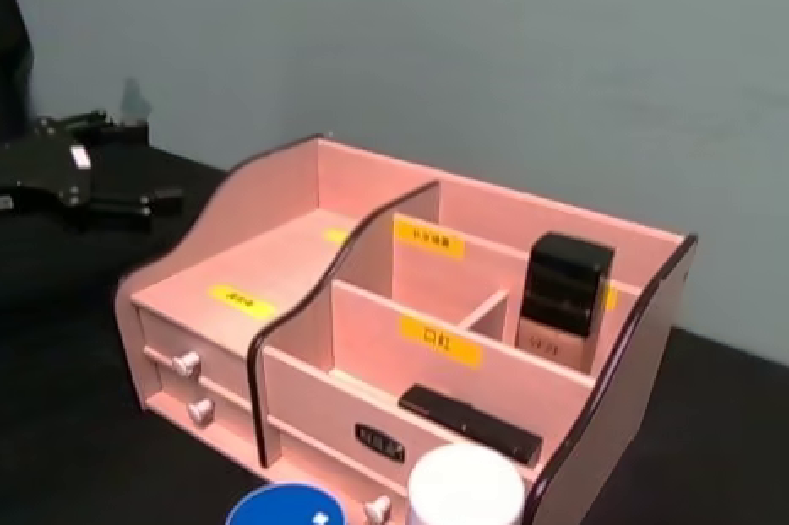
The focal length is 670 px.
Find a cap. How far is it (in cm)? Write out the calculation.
Location: (467, 492)
Opposite edges: (410, 510), (521, 515)
Size in pixels = sqrt((521 - 410)^2 + (515 - 510)^2) = 111 px
Actual size ≈ 3.2 cm
Distance = focal length * actual size / size in pixels = 670 * 3.2 / 111 = 19.3 cm
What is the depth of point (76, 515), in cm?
36.2
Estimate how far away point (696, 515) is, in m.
0.377
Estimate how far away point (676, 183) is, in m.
0.507
